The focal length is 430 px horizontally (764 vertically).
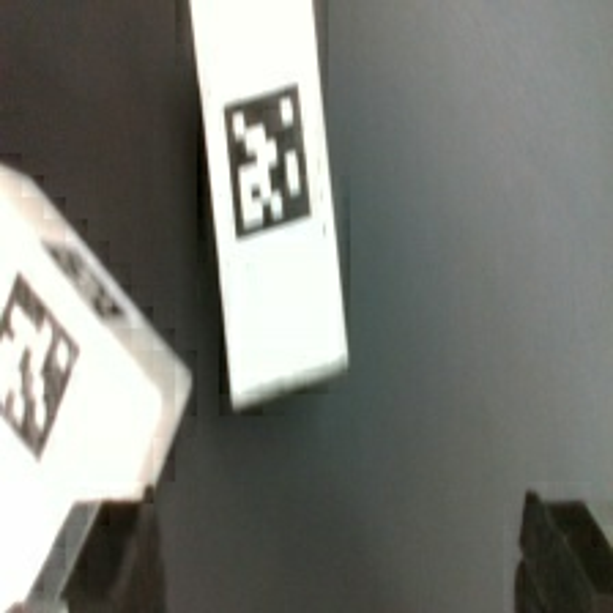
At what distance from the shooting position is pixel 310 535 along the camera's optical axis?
14.1 centimetres

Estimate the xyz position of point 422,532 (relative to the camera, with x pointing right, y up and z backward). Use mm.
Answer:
(36, -42, -141)

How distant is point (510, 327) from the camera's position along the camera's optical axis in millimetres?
143

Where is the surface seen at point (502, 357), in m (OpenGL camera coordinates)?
(0.063, -0.010, -0.142)

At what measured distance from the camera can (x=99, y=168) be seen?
0.14 m

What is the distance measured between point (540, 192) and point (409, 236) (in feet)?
0.14

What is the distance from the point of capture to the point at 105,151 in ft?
0.46

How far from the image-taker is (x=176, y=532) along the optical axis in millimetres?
140

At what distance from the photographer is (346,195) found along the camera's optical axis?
142 mm

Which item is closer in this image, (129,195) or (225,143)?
(225,143)

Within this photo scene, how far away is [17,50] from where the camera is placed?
14.0 centimetres

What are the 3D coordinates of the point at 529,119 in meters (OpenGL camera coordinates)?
(0.072, 0.034, -0.144)

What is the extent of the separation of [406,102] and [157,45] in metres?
0.08

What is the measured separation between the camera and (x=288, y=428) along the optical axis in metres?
0.14

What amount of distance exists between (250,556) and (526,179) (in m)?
0.11

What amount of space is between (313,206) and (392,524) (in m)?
0.07

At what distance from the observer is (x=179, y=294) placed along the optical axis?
141 millimetres

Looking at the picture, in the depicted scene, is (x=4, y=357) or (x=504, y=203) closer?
(x=4, y=357)

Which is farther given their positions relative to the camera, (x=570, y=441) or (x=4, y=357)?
(x=570, y=441)

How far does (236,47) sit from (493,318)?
0.309 feet
